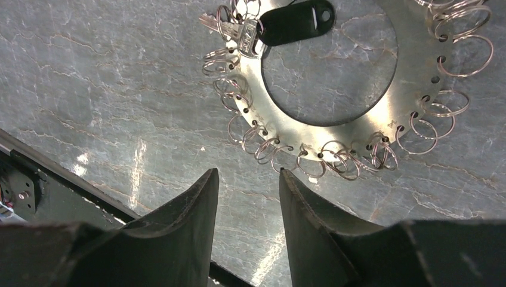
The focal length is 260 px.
Moving straight along its axis, the tool tip reaches the level of the black tag located at (298, 22) after 79 mm.
The sideways correction needed to align the end effector with the black tag located at (298, 22) is 32 mm to the right.
